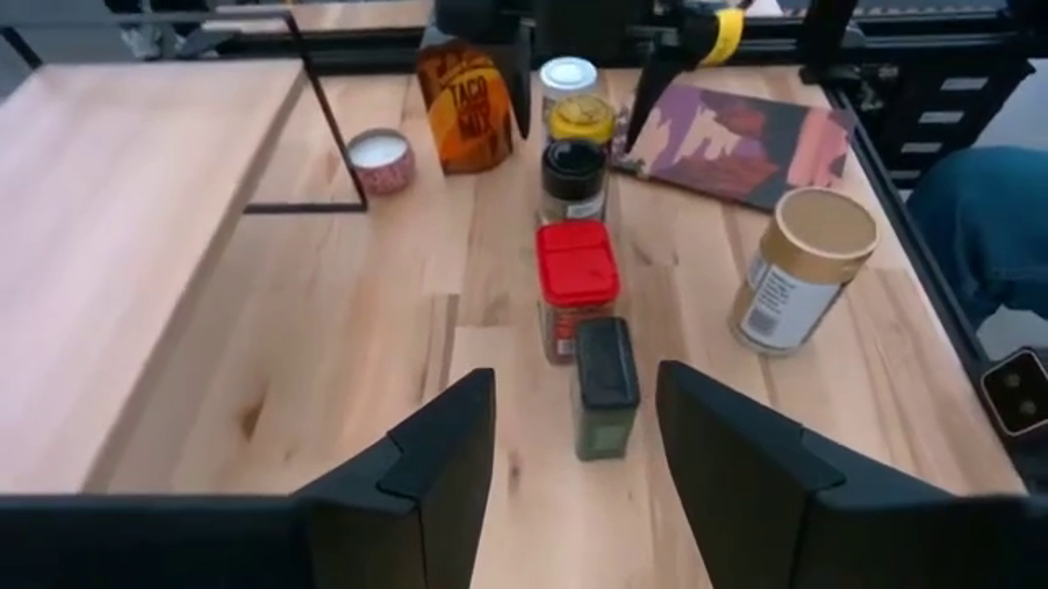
> Which one is farther, camera-wise: the small white-lidded tin at (380, 159) or the red-topped tin at (577, 287)?
the small white-lidded tin
> Which one is farther, camera-wise: the taco mix packet or the black pepper tin at (606, 385)?
the taco mix packet
> What does the small white-lidded tin at (380, 159) measure across (inches)?
2.1 inches
> What distance is there between the black pepper tin at (606, 385) and the taco mix packet at (462, 107) (inches)?
11.6 inches
